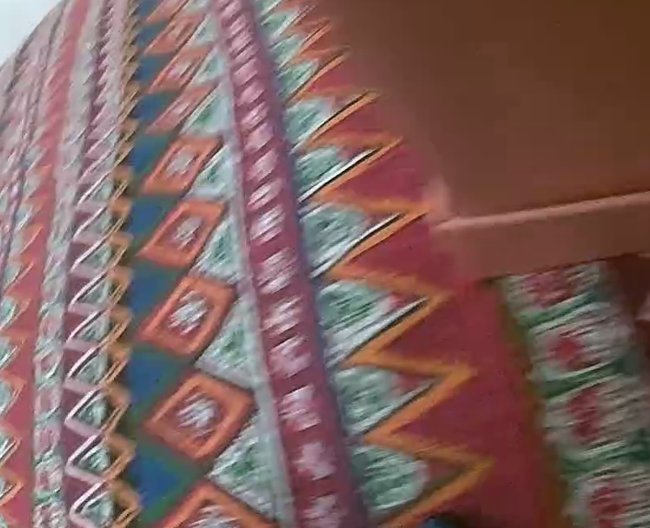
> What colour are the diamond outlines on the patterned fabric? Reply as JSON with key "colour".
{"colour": "orange"}
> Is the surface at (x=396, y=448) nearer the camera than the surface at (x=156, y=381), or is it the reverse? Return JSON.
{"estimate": "surface at (x=396, y=448)"}
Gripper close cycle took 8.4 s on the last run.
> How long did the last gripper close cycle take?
The last gripper close cycle took 8.4 s.
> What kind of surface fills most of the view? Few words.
Patterned woven-look fabric
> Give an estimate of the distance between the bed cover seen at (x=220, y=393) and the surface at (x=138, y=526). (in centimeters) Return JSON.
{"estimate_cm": 6.3}
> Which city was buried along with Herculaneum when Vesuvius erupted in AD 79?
Pompeii was buried in that eruption.
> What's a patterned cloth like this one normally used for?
It's normally used to cover or decorate a surface such as a bed, sofa or table.
